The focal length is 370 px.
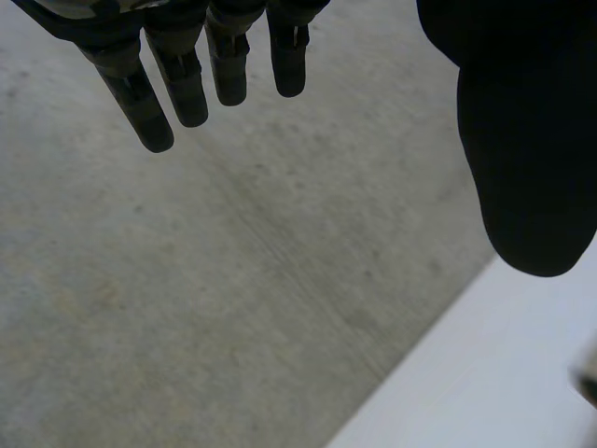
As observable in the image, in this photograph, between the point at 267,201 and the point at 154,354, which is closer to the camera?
the point at 154,354

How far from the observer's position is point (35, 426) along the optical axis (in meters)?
0.51

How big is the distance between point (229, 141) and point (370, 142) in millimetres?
276

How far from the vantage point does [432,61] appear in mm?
808

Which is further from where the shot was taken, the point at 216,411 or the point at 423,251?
the point at 423,251

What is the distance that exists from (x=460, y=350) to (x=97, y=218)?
60.3cm

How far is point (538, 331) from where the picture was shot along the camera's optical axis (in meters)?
0.51

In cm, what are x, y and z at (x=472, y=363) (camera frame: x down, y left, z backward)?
(19.7, -25.0, -52.5)

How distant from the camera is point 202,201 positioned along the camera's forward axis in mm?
628

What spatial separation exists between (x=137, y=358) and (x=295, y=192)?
1.221 ft

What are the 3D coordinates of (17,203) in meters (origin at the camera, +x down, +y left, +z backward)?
(-0.036, 0.440, -0.565)

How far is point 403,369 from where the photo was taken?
60.8 centimetres

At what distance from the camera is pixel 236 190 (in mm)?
645

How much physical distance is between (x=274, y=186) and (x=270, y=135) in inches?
3.91

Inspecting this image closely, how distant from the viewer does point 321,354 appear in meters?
0.61

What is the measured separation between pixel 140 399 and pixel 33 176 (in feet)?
1.27

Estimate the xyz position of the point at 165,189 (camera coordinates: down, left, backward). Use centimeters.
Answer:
(-6.5, 22.7, -62.0)

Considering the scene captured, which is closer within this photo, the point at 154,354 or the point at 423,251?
the point at 154,354

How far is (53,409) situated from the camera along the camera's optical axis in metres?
0.51

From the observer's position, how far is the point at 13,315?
53.1 centimetres

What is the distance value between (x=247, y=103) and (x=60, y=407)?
0.57 metres
